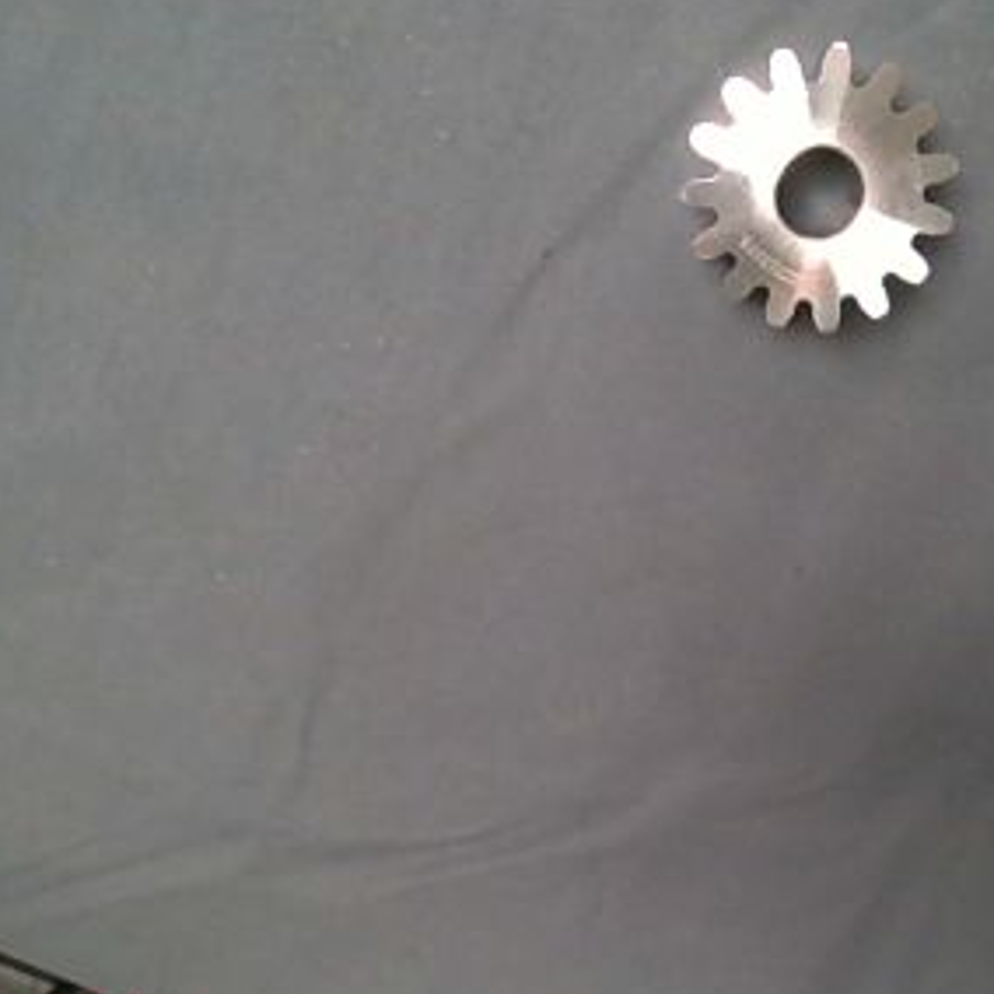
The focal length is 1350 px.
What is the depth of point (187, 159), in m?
0.28
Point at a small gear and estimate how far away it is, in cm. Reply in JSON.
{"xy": [785, 120], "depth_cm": 26.5}
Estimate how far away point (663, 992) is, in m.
0.36
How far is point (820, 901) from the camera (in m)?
0.35
